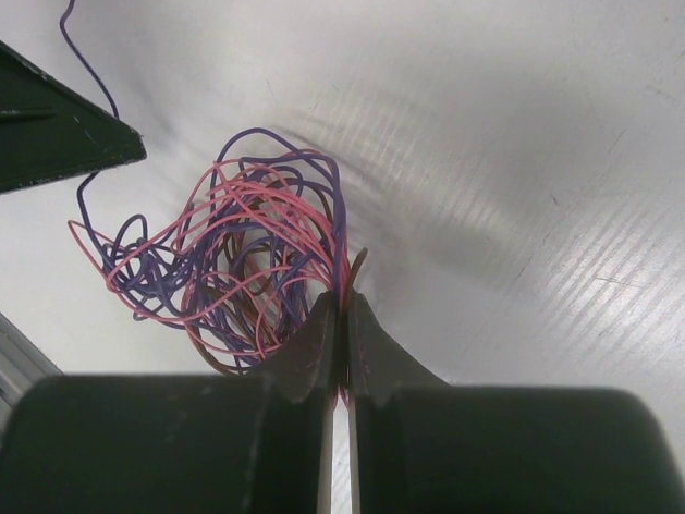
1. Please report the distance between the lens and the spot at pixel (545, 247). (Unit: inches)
5.9 in
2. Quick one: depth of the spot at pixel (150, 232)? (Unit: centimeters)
22.2 cm
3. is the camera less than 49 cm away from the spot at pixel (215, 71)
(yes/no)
Yes
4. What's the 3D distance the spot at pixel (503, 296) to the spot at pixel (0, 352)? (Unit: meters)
0.321 m
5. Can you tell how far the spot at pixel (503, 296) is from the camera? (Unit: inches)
6.2 in
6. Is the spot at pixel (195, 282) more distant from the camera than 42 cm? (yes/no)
No
